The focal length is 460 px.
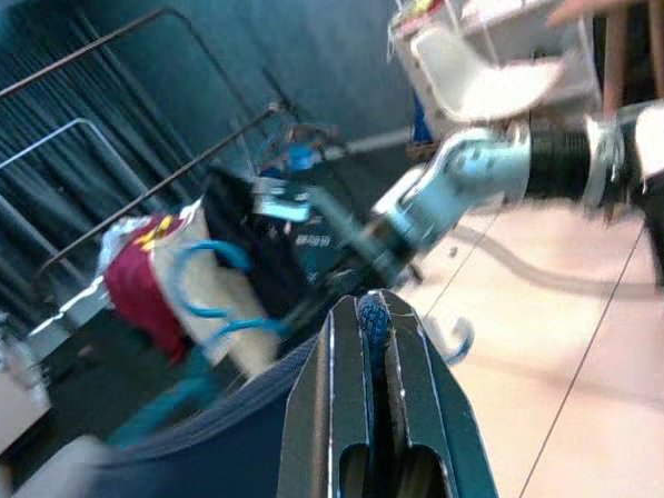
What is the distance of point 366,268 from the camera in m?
0.38

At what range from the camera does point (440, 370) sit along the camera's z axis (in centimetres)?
7.8

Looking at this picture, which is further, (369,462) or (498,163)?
(498,163)

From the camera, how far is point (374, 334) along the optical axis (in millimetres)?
89

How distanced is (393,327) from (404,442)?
0.085 feet

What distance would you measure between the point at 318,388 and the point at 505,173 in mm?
360

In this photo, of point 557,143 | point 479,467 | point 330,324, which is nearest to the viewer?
point 479,467

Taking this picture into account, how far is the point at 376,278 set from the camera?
1.257 feet

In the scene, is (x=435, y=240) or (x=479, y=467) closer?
(x=479, y=467)

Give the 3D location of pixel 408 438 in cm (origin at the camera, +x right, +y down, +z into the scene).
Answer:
(1.1, 2.7, 6.5)

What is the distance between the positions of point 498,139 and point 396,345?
0.36 metres

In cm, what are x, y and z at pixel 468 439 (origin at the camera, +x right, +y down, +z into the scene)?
(2.0, 2.8, 6.7)

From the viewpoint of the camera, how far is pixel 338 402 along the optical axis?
69mm

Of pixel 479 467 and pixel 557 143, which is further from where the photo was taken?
pixel 557 143

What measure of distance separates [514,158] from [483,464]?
36.4 centimetres

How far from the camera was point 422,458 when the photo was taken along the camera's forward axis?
0.06m

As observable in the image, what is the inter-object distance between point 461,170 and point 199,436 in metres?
0.32

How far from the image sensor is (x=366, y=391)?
0.235ft

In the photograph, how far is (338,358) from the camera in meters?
0.08

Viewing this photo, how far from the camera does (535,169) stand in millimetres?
386

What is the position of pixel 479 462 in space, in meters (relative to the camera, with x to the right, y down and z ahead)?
(0.021, 0.030, 0.064)

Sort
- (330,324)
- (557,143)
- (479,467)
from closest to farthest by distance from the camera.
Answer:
(479,467) < (330,324) < (557,143)

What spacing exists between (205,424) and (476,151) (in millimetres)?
324
